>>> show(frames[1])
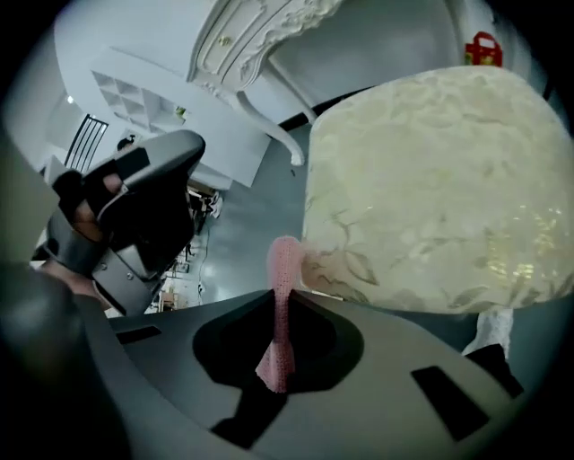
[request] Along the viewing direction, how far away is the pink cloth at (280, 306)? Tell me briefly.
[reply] Roughly 3.9 inches from the viewpoint.
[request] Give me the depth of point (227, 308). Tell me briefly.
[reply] That's 2.7 inches.
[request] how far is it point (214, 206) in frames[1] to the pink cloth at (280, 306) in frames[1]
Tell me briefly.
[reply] Best guess: 76.1 inches.
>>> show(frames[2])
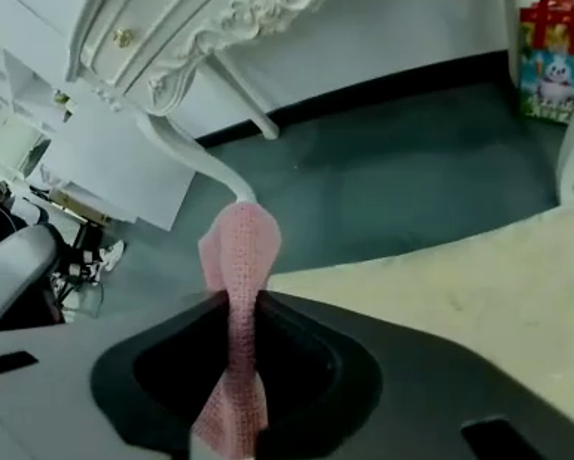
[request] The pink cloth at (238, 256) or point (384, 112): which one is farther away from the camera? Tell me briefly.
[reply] Point (384, 112) is the farther one.
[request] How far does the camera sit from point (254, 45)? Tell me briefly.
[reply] Roughly 23.3 inches from the viewpoint.
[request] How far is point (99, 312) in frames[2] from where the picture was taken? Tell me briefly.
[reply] It's about 52.5 inches away.
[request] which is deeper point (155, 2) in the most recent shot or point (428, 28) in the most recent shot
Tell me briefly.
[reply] Point (428, 28) in the most recent shot is deeper.
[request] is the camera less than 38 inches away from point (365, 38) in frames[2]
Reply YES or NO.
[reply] YES.
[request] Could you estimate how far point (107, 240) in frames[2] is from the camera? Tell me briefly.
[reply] Around 68.7 inches.
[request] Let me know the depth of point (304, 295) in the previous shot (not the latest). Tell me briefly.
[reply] Close to 3.7 inches.
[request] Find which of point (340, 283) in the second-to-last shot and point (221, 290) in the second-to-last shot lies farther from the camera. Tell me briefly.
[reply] My answer is point (221, 290) in the second-to-last shot.
